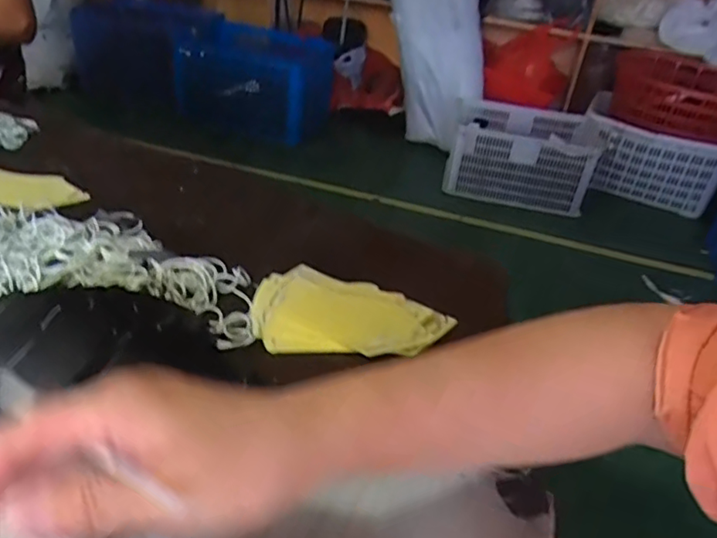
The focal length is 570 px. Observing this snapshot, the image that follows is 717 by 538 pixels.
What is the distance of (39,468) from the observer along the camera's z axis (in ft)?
0.697

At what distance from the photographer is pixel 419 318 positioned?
493mm

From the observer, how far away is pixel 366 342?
0.461 meters

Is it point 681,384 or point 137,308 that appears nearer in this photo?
point 681,384

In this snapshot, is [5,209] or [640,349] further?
[5,209]

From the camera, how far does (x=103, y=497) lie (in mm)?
210

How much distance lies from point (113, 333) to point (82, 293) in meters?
0.046

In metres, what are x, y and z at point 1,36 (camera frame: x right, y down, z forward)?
(-0.732, -0.476, 1.177)

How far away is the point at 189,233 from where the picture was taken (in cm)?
61.5

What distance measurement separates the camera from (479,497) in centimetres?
35.0

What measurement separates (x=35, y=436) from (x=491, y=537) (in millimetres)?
245

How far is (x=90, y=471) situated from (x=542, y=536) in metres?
0.252

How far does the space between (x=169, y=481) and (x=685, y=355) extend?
25.9cm

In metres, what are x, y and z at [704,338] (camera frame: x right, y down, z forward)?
(0.180, 0.036, 0.298)

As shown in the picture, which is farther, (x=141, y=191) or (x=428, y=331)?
(x=141, y=191)

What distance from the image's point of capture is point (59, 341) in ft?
1.205

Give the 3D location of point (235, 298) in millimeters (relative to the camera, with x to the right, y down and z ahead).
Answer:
(-110, 26, 510)

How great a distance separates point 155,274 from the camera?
0.500 meters

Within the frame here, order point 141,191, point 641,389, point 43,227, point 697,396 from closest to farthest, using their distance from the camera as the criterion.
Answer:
point 697,396
point 641,389
point 43,227
point 141,191

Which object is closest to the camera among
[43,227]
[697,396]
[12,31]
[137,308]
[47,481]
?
[47,481]

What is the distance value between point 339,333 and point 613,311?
0.690ft

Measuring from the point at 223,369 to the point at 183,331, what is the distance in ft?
0.144

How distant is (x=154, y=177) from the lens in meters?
0.704
